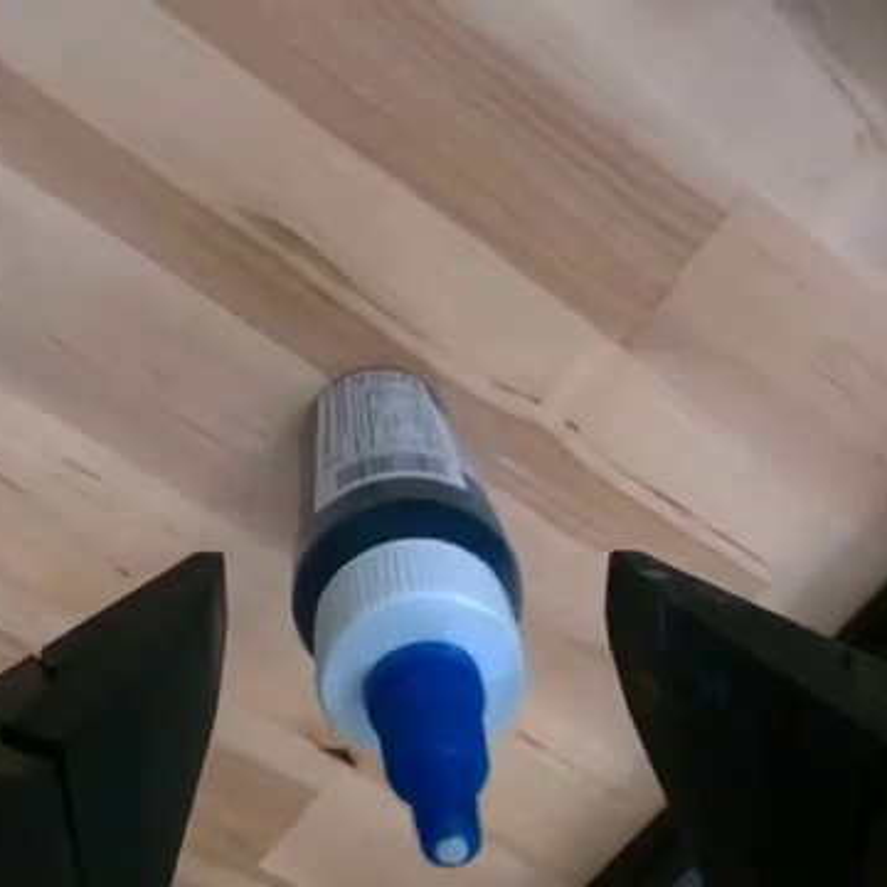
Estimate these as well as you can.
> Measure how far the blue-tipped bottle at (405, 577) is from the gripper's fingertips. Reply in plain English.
From the end effector fingertips to the blue-tipped bottle at (405, 577) it is 1.0 centimeters.
